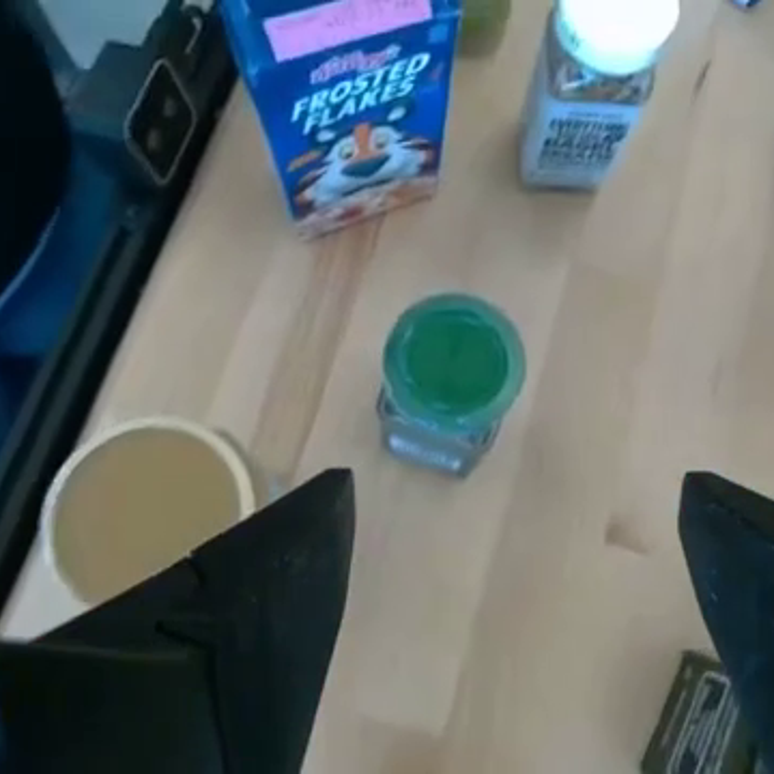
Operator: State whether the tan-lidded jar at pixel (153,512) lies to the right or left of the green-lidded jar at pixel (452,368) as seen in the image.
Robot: left
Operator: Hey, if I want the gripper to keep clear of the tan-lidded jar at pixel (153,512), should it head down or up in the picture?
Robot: up
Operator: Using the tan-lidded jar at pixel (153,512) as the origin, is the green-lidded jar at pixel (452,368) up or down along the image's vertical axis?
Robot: up
